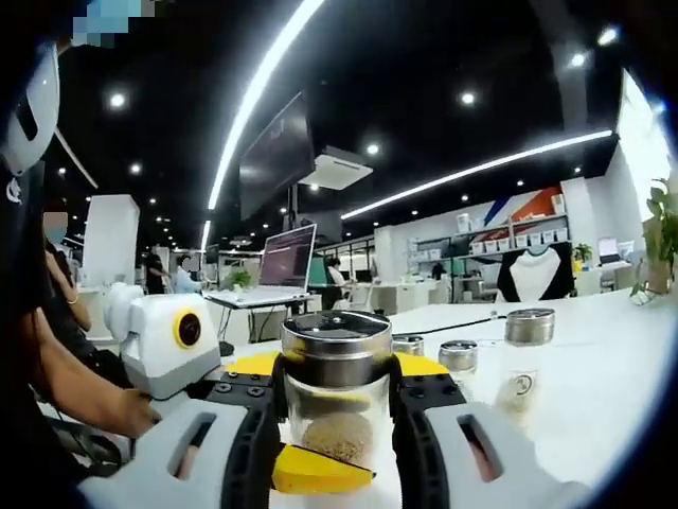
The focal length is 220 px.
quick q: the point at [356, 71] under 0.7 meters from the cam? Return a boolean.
false
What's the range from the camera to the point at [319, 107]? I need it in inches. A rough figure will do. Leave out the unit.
88
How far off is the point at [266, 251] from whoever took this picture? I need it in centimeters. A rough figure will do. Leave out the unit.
97
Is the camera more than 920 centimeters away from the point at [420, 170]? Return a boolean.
false
